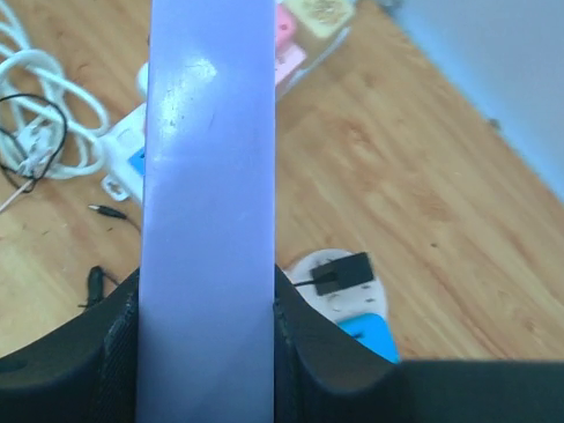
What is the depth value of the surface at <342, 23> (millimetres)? Estimated at 475 mm.
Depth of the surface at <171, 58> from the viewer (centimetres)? About 11.3 cm from the camera.
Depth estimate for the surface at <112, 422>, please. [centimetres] That's 8.4 cm.
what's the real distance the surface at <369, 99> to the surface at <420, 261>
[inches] Close to 7.3 in.
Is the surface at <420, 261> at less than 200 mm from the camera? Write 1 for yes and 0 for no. 0
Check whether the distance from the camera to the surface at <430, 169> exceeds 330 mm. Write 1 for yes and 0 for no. 1
